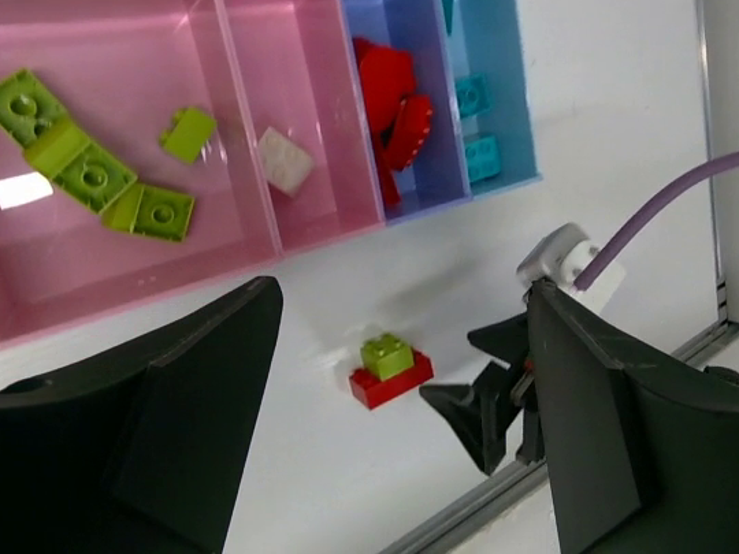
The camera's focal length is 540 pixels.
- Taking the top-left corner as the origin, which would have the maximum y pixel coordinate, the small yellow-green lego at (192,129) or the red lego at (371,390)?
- The red lego.
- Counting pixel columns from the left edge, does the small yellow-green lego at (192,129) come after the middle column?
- No.
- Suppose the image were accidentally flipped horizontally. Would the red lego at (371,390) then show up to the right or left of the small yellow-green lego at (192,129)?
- Left.
